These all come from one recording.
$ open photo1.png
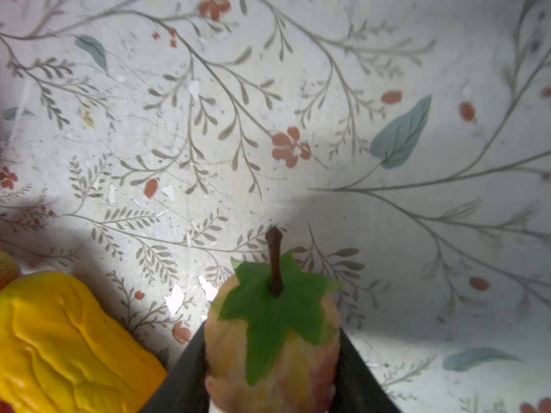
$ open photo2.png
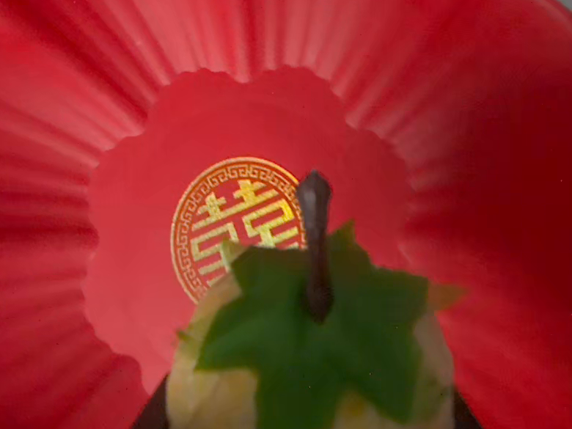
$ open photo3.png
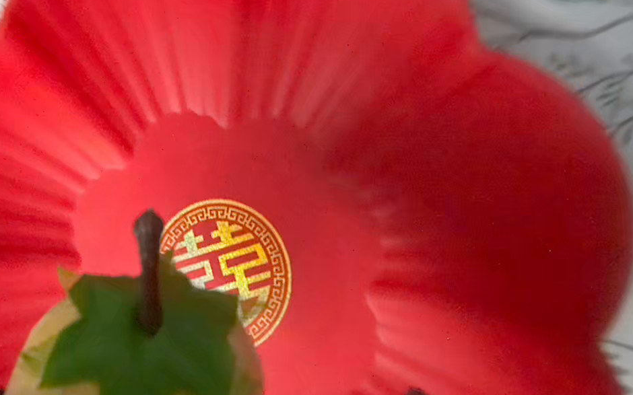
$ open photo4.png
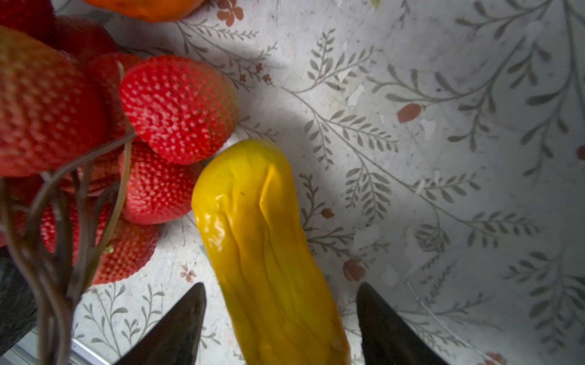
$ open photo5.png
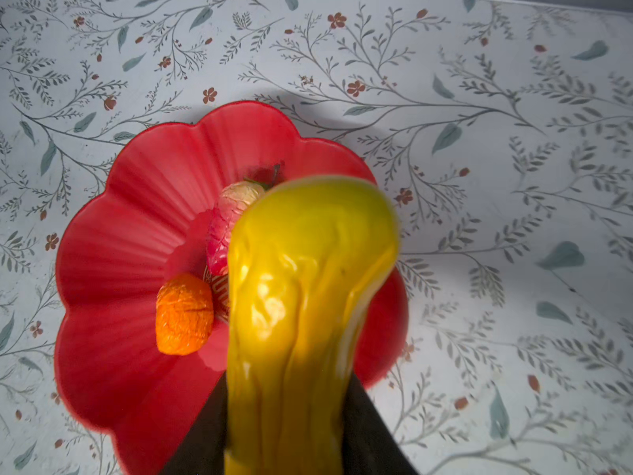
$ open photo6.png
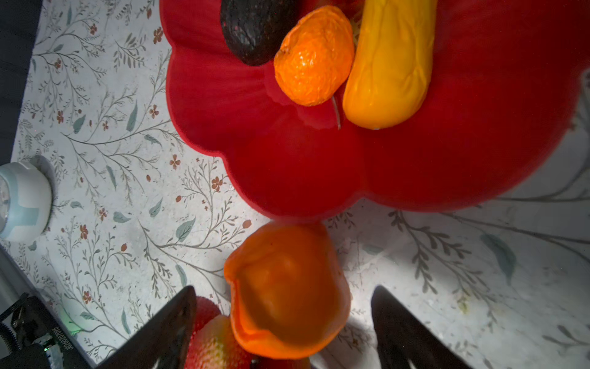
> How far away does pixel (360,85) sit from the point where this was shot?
I'd say 11.2 cm.
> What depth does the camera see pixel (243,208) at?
The camera is 18.4 cm from pixel (243,208).
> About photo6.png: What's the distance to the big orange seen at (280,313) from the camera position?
It's roughly 9.6 cm from the lens.
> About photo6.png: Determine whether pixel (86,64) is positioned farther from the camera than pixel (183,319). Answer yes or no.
Yes
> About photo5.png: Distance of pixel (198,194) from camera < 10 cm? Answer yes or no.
No
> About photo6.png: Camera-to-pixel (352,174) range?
11.7 cm or so.
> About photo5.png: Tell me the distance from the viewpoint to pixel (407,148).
Maybe 23.8 cm.
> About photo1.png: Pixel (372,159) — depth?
10.8 cm from the camera.
